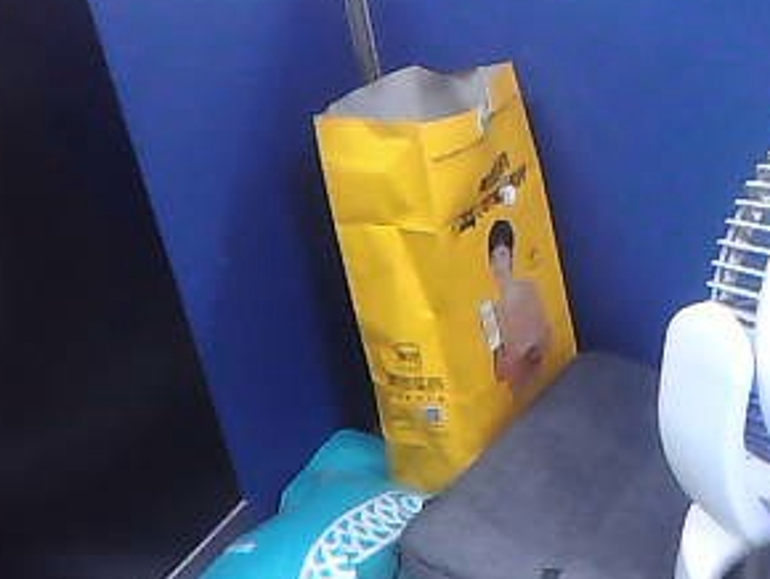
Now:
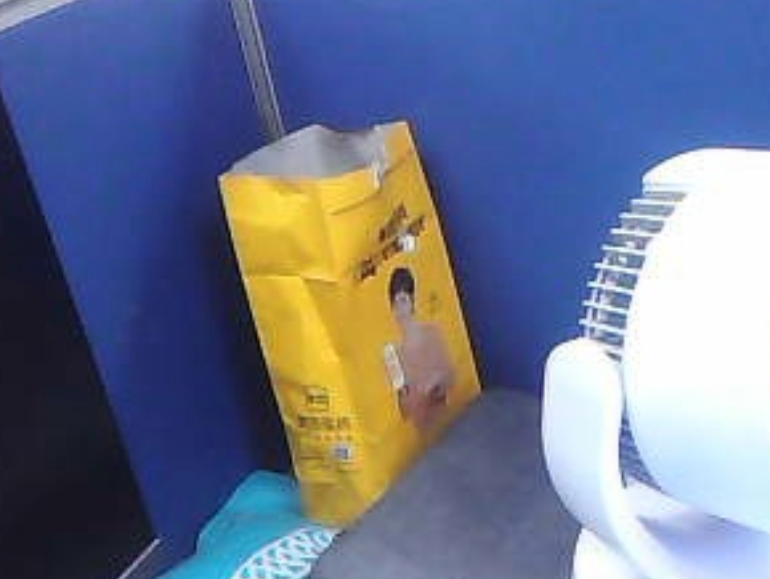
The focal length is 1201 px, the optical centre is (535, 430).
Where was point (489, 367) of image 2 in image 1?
[588, 328]
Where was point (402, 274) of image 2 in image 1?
[501, 227]
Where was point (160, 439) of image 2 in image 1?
[246, 393]
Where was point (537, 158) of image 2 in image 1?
[652, 105]
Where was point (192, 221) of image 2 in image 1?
[283, 165]
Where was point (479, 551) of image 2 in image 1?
[577, 524]
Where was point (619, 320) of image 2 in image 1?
[753, 282]
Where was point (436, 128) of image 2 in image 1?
[544, 72]
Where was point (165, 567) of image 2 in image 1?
[248, 526]
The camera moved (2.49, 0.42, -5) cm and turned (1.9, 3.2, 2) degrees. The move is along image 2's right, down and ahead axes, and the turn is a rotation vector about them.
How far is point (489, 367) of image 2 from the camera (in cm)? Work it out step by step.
In image 1: (588, 328)
Lens distortion: small
Without the rotation = (588, 328) rotated by (-1.9, -3.2, -2) degrees = (518, 367)
Disparity in x = 518 - 489 = 29 px
Pixels from centre = 518 - 535 = -17 px
Depth = (focal length · move right - pixels from centre · move ahead) / disparity = (1201 · 2.49 - (-17) · (-5)) / 29 = (2990.49 - 85) / 29 = 2905.49 / 29 = 100.2 cm
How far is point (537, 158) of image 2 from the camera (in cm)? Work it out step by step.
In image 1: (652, 105)
Lens distortion: small
Without the rotation = (652, 105) rotated by (-1.9, -3.2, -2) degrees = (573, 146)
Disparity in x = 573 - 537 = 36 px
Pixels from centre = 573 - 535 = 38 px
Depth = (focal length · move right - pixels from centre · move ahead) / disparity = (1201 · 2.49 - 38 · (-5)) / 36 = (2990.49 - (-190)) / 36 = 3180.49 / 36 = 88.3 cm
